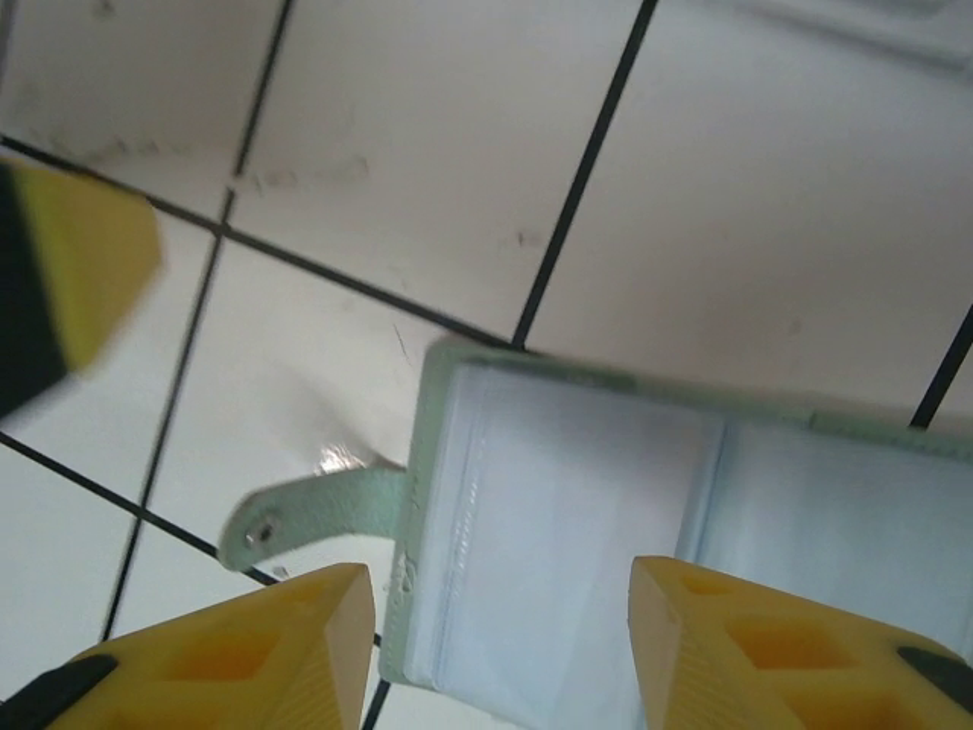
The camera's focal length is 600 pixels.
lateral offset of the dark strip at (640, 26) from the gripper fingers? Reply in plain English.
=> Measured sideways from the fingers, the position of the dark strip at (640, 26) is 3.7 centimetres right.
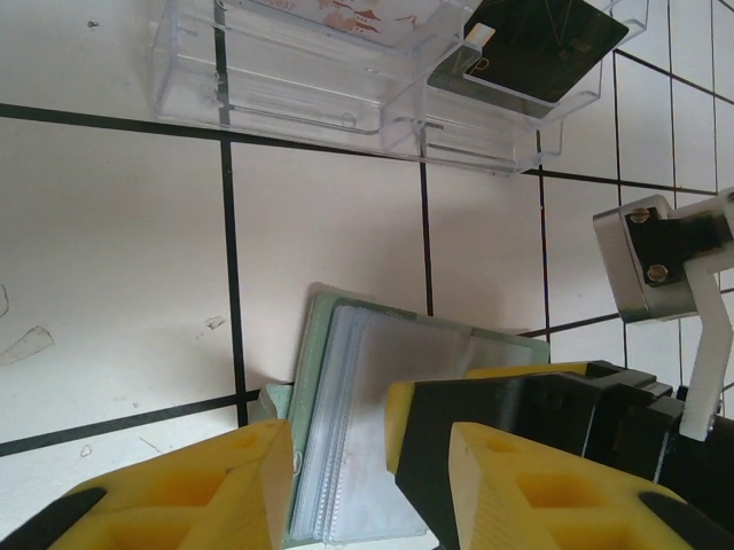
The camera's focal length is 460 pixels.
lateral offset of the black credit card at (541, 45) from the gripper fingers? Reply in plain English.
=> Measured sideways from the fingers, the position of the black credit card at (541, 45) is 7.3 centimetres right.
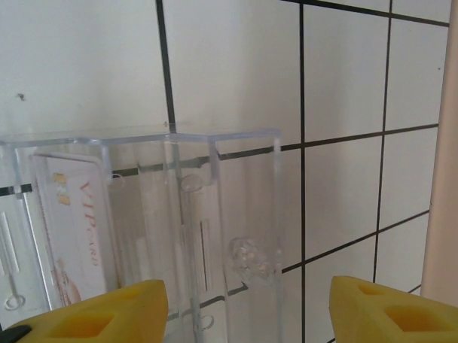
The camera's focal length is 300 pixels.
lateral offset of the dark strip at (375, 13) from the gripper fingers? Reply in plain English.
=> Measured sideways from the fingers, the position of the dark strip at (375, 13) is 10.7 centimetres right.
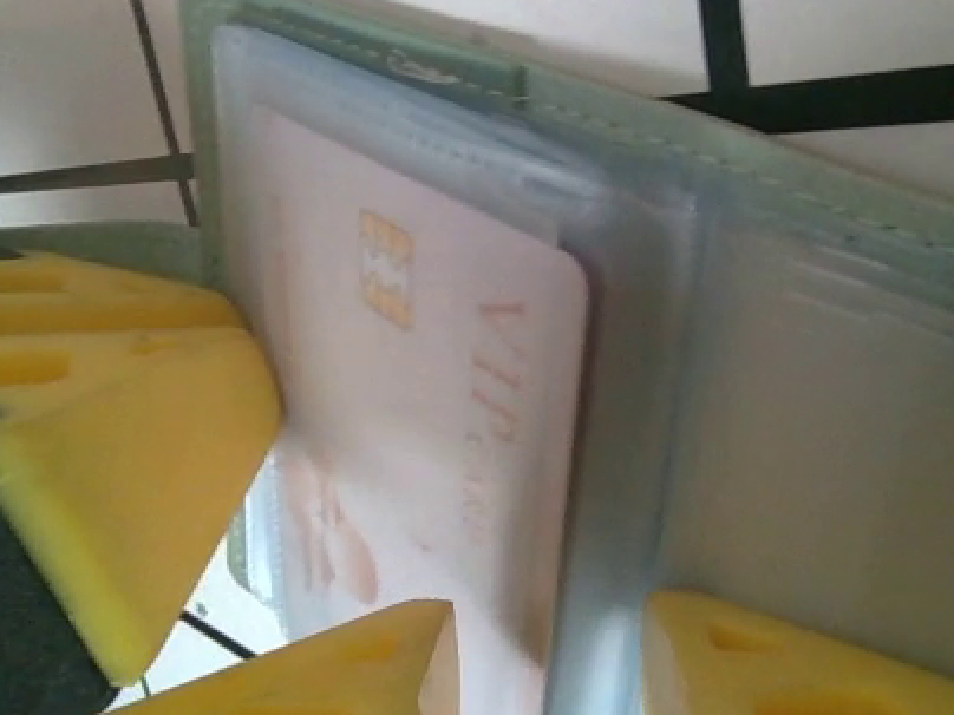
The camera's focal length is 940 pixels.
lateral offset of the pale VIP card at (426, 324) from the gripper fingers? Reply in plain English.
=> Measured sideways from the fingers, the position of the pale VIP card at (426, 324) is 1.3 centimetres left.
